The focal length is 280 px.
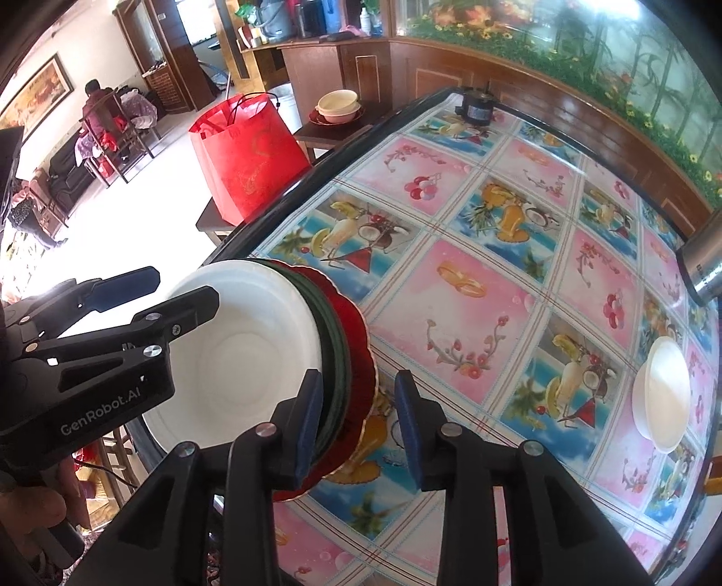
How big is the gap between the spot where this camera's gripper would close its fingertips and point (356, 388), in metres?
0.054

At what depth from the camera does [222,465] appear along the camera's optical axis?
6.5 centimetres

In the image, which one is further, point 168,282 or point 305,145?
point 168,282

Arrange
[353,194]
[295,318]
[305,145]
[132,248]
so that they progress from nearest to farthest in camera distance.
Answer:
[295,318], [353,194], [305,145], [132,248]

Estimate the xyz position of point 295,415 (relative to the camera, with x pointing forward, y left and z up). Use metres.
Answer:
(0.087, 0.021, -0.037)

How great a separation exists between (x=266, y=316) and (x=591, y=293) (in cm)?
33.9

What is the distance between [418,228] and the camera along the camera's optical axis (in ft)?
0.949

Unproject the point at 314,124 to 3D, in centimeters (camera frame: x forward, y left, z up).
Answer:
(86.4, 16.2, 67.3)

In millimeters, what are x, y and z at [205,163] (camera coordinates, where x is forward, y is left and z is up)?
(499, 344, 319)

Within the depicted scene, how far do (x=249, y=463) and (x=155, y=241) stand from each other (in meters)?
1.856

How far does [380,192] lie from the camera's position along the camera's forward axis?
318 mm

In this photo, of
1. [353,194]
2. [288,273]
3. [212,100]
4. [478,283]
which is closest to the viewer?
[288,273]

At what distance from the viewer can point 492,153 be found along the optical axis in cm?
34.2

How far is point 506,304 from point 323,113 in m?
0.904

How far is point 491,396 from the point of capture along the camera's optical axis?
0.693ft

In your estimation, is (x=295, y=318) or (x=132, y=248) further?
(x=132, y=248)

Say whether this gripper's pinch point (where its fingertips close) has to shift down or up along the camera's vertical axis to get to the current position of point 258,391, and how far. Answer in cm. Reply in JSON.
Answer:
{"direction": "down", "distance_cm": 3.0}

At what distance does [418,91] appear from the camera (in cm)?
102.0

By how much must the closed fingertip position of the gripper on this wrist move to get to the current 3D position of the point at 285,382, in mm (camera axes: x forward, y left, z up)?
(61, 53, -19)

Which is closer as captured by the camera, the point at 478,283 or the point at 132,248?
the point at 478,283

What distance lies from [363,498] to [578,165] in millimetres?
577

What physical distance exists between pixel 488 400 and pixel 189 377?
25.0cm

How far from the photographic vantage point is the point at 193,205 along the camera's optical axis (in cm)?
144.1

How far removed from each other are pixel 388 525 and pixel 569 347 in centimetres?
23.5

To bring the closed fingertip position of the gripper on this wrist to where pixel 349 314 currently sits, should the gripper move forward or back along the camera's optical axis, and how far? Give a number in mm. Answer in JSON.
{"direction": "forward", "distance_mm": 75}

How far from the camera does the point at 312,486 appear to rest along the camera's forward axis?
153 millimetres

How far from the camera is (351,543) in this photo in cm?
16.7
